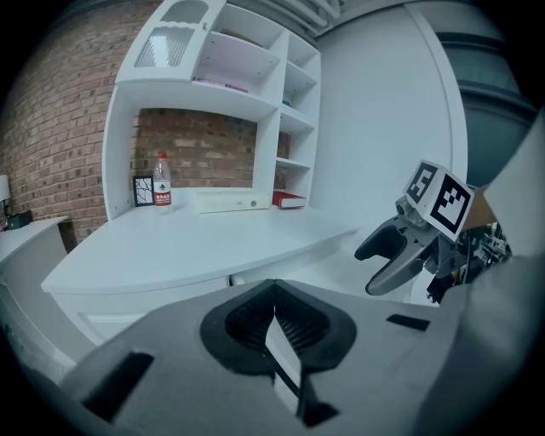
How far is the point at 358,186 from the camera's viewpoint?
797mm

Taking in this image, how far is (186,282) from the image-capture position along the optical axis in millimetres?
168

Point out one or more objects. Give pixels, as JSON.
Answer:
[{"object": "water bottle", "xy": [163, 180]}]

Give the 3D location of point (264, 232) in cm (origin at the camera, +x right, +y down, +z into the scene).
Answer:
(-2.3, 4.3, 36.9)

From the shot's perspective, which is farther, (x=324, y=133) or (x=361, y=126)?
(x=324, y=133)

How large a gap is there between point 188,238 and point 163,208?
248mm

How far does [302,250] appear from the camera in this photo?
30.3 centimetres

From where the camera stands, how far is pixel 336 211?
96.7 centimetres

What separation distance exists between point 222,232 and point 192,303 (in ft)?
0.952

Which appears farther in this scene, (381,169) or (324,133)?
(324,133)

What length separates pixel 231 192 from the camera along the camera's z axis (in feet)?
2.121

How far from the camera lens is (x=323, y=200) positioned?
1.074 meters

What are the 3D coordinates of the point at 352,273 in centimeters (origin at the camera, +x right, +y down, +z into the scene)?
(28.5, 20.1, 39.1)

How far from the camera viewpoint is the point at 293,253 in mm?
286

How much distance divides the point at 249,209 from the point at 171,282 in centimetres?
43.8

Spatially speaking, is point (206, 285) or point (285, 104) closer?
point (206, 285)

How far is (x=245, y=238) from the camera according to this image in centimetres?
32.0

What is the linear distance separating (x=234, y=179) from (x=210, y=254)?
675mm
